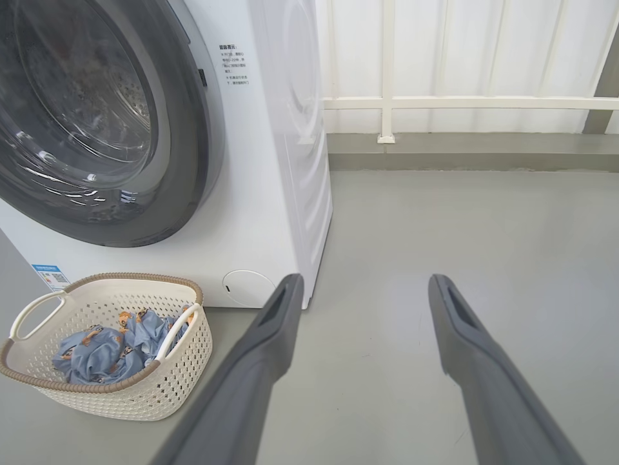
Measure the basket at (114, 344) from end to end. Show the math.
Physical size ≈ 30.9 cm
Edges: (9, 336), (210, 353)
Apparent size = √((210 - 9)² + (353 - 336)²) = 202 px
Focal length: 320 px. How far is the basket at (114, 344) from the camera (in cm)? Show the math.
Distance = focal length × physical size / apparent size = 320 × 30.9 / 202 = 49.0 cm
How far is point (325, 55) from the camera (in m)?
1.19
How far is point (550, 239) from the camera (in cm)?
84.8
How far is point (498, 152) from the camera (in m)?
1.21
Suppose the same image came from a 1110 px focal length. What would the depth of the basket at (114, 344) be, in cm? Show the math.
Distance = focal length × physical size / apparent size = 1110 × 30.9 / 202 = 169.8 cm
